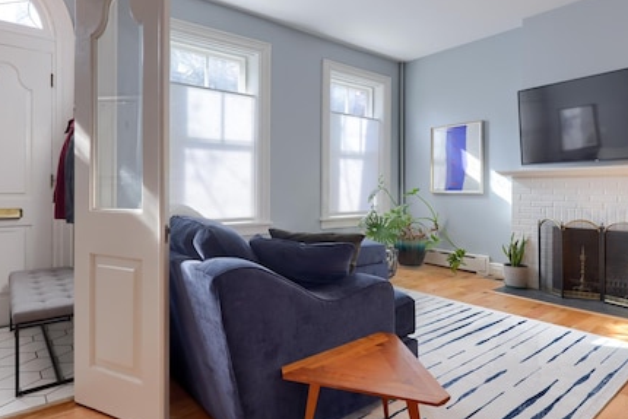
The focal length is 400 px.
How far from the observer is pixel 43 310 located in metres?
2.09

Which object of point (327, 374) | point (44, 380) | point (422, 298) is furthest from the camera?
point (422, 298)

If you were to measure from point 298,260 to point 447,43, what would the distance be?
4113mm

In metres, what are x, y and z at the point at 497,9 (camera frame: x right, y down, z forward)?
(1.81, -1.98, 3.85)

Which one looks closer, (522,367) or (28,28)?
(522,367)

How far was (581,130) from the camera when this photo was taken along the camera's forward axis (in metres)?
3.61

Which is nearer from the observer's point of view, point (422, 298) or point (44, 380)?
point (44, 380)

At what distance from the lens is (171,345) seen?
7.28ft

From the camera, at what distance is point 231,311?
1.40 metres

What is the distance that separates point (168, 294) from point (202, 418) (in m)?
0.62

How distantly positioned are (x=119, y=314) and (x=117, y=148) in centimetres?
76

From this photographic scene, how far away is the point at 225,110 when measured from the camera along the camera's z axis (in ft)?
12.9

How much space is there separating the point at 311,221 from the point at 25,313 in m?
3.02

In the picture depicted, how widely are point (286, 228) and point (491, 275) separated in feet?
7.96

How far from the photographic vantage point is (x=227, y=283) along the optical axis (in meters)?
1.39

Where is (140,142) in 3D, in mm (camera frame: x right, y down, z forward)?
(-759, -298, 1762)

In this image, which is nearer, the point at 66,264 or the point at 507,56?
the point at 66,264

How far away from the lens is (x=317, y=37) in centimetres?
457

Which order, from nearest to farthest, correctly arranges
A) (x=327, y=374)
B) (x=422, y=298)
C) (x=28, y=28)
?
(x=327, y=374), (x=28, y=28), (x=422, y=298)

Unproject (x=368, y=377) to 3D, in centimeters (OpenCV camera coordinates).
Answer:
(19, 57, 140)

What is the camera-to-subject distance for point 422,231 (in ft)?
17.2

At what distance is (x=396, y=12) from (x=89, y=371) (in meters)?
3.88

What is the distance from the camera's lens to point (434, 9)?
152 inches
